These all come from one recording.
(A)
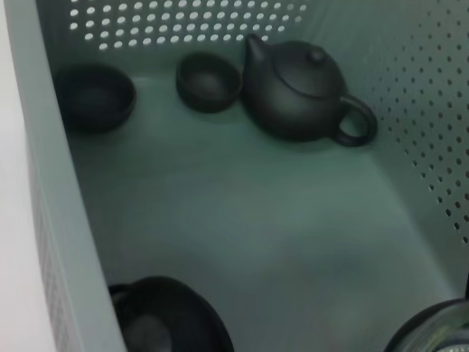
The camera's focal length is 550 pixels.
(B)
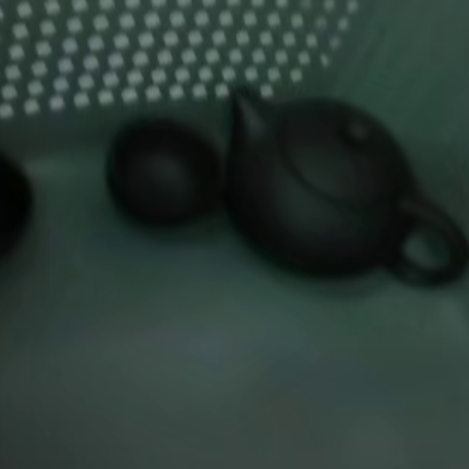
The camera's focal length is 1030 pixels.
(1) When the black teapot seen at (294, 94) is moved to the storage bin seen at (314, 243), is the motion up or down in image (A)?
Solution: Down.
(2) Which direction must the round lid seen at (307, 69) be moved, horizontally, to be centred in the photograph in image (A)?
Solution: Left.
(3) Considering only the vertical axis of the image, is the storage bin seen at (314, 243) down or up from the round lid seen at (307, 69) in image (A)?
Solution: Down.
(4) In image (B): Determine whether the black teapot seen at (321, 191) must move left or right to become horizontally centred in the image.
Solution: Left.
